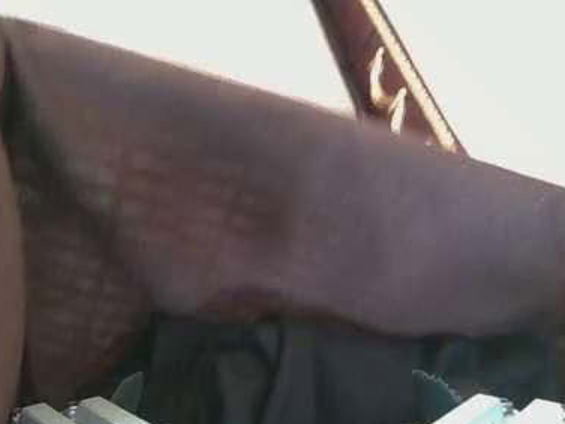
**Who is nearer to the camera, the spot at x=120, y=87 or the spot at x=309, y=349? Use a full sentence.**
In the depth comparison of the spot at x=120, y=87 and the spot at x=309, y=349, the closer one is the spot at x=120, y=87.

**Distance of the dark liner @ x=216, y=203 from the lens? Use a full sentence.**
The depth of the dark liner @ x=216, y=203 is 9.0 inches.

**Where along the depth axis is the spot at x=375, y=250, counting from the camera? Use a full sentence.**
The camera is separated from the spot at x=375, y=250 by 10.2 inches.

